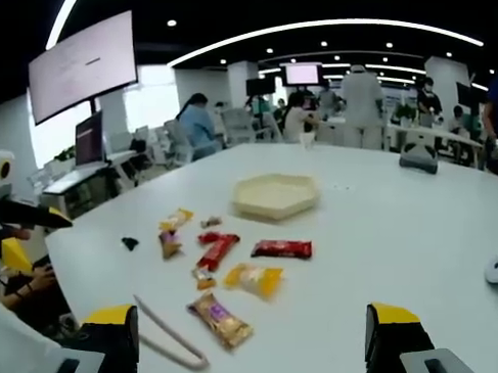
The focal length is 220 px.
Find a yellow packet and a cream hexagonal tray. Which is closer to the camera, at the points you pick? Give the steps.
Yellow packet: at (261, 281), depth ~ 26.4 cm
Cream hexagonal tray: at (274, 196), depth ~ 52.3 cm
Compare the depths: 26.4 < 52.3
Closer to the camera: yellow packet
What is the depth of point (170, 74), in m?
4.643
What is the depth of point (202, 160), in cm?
101.7
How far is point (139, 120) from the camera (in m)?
4.315
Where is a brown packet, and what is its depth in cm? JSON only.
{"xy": [231, 331], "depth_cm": 20.3}
